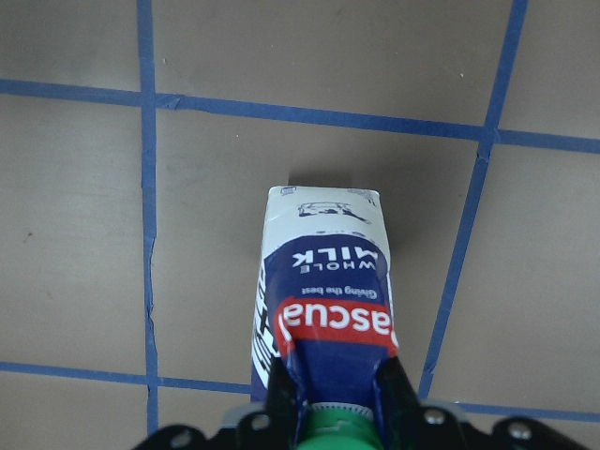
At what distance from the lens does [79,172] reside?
0.312 metres

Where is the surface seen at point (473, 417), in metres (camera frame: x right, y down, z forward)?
(0.153, 0.171, 0.387)

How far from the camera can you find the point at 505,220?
1.054ft

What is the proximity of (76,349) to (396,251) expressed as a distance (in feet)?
0.910

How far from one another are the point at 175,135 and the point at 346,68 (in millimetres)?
124

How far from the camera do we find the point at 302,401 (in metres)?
0.145

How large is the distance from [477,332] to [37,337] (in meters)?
0.365

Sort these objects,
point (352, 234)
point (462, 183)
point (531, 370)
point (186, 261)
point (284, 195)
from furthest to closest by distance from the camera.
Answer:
1. point (531, 370)
2. point (186, 261)
3. point (462, 183)
4. point (284, 195)
5. point (352, 234)

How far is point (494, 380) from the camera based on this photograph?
37.2cm

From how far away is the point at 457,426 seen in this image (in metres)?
0.109

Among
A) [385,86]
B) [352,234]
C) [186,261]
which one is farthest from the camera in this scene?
[186,261]

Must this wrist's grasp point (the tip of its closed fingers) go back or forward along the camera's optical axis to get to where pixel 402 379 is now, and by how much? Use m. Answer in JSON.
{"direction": "back", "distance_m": 0.023}

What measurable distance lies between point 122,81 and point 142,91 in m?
0.015

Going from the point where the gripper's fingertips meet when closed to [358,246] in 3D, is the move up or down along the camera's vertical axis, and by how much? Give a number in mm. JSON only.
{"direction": "up", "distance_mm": 48}

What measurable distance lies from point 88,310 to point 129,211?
97mm

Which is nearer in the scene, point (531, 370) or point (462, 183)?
point (462, 183)

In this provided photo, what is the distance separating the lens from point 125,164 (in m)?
0.310

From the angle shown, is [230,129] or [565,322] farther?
[565,322]

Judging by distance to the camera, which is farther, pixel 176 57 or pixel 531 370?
pixel 531 370

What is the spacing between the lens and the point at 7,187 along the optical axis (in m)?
0.317

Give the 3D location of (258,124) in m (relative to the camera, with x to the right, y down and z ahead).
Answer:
(-0.030, -0.069, 0.299)

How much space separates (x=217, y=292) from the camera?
346 millimetres

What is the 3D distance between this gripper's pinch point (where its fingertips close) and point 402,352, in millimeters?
221

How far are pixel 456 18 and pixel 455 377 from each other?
0.280 meters

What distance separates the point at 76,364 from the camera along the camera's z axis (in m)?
0.372

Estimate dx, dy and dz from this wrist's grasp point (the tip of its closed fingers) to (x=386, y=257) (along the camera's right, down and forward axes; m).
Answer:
(0.029, -0.042, 0.050)

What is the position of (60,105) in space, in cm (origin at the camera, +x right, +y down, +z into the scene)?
(-16.4, -8.1, 29.6)
